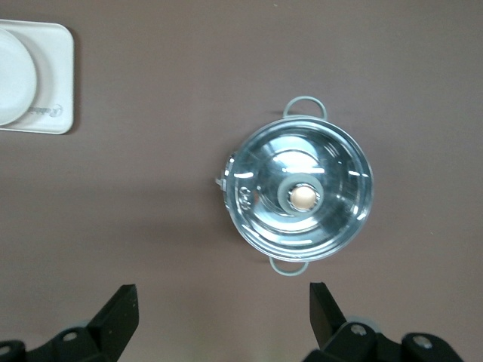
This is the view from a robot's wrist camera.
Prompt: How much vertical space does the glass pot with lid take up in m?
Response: 0.188 m

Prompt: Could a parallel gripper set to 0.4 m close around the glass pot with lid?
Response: yes

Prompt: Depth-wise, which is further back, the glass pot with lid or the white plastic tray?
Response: the white plastic tray

